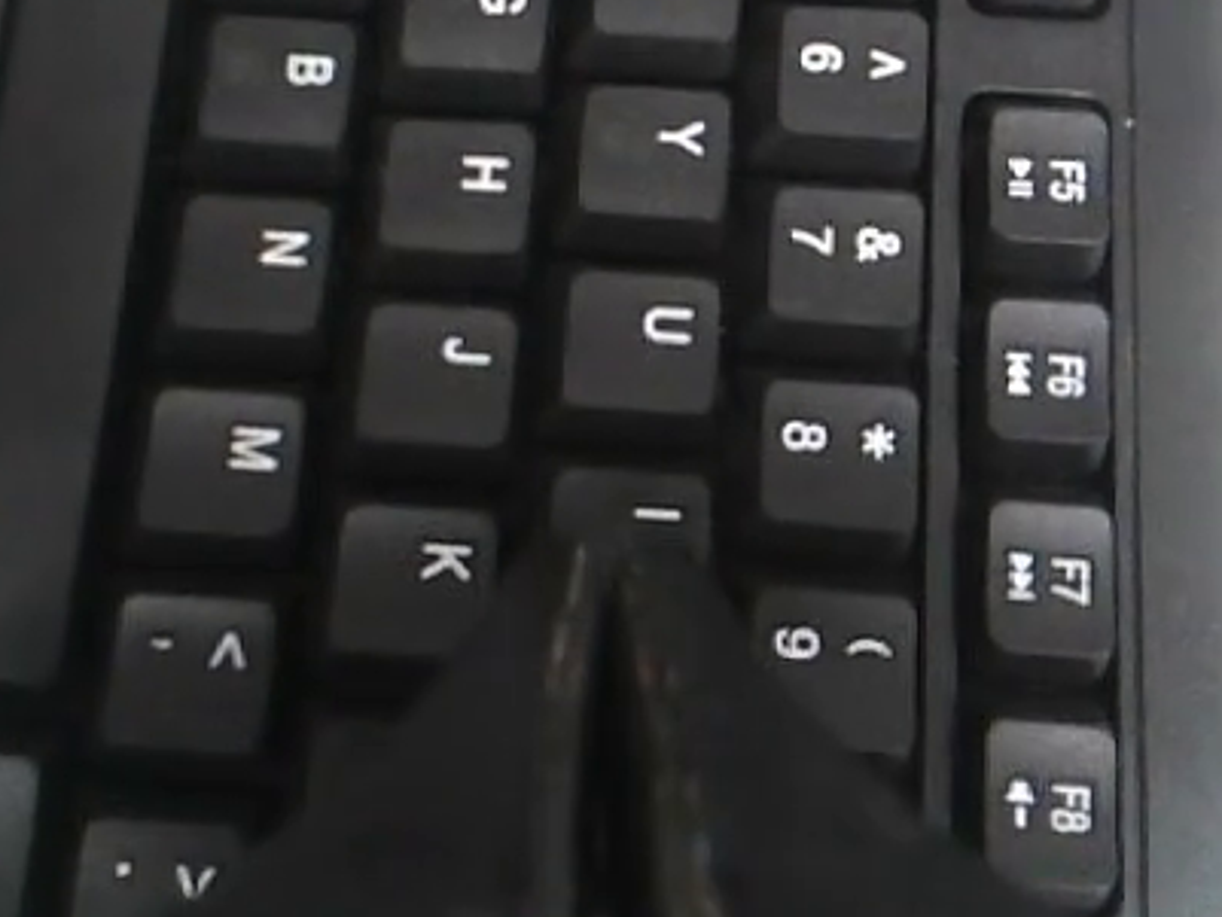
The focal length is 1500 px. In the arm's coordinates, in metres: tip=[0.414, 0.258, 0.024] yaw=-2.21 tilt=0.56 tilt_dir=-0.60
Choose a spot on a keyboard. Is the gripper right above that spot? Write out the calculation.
Keyboard: pixel (449, 99)
Spot straight below the gripper: (603, 713)
Offset right in the image ≈ -0.016 m
Offset up in the image ≈ 0.059 m
Image right, in the arm's axes = (cos(yaw), sin(yaw)) = (cos(-2.21), sin(-2.21)) = (-0.597, -0.803)
Image up, in the arm's axes = (-sin(yaw), cos(yaw)) = (0.803, -0.597)
Move = offset right × image right + offset up × image up = -0.016 × (-0.597, -0.803) + 0.059 × (0.803, -0.597) = (0.057, -0.022) m
Goal = tip + move = (0.414, 0.258) + (0.057, -0.022) = (0.471, 0.236) m
Distance to move = √(0.057² + (-0.022)²) = 0.061 m
Lined up (within 0.02 m)? 0.061 ≥ 0.02, so no
